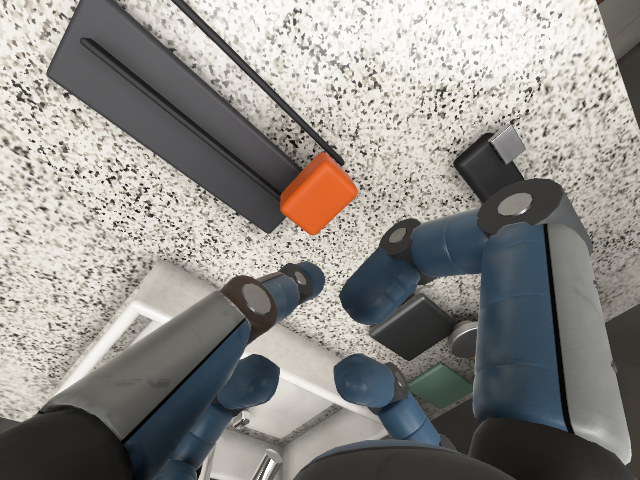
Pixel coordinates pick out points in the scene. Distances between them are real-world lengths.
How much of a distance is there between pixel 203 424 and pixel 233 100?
0.32 metres

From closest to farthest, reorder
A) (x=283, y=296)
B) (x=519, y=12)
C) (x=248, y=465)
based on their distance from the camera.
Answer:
(x=283, y=296) < (x=519, y=12) < (x=248, y=465)

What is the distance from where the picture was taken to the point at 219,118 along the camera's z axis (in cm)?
31.2

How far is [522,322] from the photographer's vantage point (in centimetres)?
5.6

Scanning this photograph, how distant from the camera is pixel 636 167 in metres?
0.43

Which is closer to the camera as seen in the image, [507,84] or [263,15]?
[263,15]

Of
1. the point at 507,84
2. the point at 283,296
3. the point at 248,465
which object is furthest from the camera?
the point at 248,465

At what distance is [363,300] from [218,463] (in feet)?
2.35

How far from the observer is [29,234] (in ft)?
1.27

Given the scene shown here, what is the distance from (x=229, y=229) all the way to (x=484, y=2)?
1.328 ft

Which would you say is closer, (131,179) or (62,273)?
(131,179)

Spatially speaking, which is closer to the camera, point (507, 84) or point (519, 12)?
point (519, 12)

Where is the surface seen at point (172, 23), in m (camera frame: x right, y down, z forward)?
(-0.149, -0.219, 0.288)

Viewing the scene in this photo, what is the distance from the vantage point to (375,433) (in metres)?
0.58

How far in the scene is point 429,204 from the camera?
42.5 cm

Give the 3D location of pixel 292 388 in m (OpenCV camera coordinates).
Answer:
(-0.059, 0.318, 0.610)

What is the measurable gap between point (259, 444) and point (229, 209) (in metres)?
0.63

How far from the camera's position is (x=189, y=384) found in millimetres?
61

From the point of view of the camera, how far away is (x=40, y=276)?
1.382 feet

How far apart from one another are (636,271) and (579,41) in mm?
472

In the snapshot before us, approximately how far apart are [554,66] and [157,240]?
0.56 metres

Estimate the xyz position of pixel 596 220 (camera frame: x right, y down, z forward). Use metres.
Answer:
(0.459, -0.032, 0.473)

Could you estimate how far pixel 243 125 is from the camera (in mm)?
318
